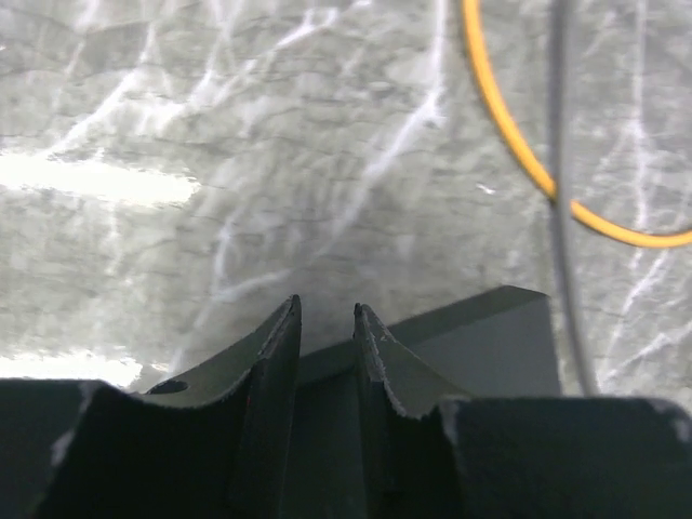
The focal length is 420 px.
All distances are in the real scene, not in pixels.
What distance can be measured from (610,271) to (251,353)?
0.622 feet

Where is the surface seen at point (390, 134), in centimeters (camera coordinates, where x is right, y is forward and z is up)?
(1.8, 16.7, 5.0)

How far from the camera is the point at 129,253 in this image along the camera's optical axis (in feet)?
0.468

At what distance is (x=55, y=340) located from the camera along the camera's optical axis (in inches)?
5.45

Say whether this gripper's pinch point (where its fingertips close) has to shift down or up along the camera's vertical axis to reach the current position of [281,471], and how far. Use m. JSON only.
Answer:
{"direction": "down", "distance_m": 0.038}

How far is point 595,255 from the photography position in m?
0.204

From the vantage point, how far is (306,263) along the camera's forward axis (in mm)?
161

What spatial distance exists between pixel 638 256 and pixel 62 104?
0.256 metres

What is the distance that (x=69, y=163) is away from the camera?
135 mm

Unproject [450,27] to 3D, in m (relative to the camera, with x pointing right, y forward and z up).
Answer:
(0.043, 0.170, 0.095)

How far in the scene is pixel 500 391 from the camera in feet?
0.552

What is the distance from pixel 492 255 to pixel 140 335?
0.475ft

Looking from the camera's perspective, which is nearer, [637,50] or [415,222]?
[415,222]

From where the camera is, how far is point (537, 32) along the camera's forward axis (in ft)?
0.600

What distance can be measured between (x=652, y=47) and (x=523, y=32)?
7.5cm

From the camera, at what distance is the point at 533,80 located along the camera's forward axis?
184 mm

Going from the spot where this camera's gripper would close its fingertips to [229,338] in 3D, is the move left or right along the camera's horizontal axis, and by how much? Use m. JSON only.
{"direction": "left", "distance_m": 0.036}

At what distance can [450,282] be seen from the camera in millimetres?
181

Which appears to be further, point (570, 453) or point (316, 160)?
point (316, 160)

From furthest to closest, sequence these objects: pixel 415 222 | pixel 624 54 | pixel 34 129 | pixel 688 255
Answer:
pixel 688 255 → pixel 624 54 → pixel 415 222 → pixel 34 129

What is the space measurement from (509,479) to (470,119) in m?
0.170

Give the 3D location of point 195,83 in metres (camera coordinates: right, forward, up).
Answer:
(-0.051, 0.144, 0.061)

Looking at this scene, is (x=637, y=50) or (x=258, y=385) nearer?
(x=258, y=385)

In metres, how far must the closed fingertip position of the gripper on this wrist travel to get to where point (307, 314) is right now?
0.016

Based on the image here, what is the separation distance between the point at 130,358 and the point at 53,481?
12.7cm

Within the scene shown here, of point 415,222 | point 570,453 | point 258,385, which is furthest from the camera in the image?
point 415,222

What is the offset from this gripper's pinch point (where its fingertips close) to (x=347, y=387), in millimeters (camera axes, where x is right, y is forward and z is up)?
(7, 6, -28)
